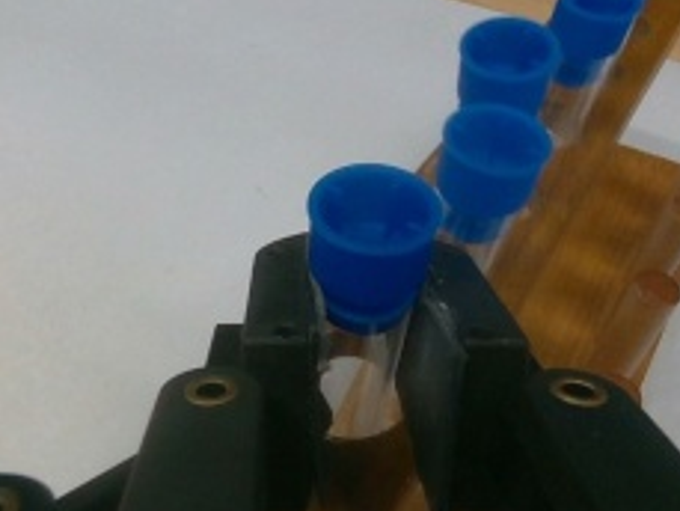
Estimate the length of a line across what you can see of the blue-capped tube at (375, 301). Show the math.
Real size ≈ 3.8 cm
Opposite edges: (375, 164), (375, 432)
Size in pixels = 432 - 164 = 268 px
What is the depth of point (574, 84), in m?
0.141
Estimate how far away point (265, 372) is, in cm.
7.6
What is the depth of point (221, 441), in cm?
6.3
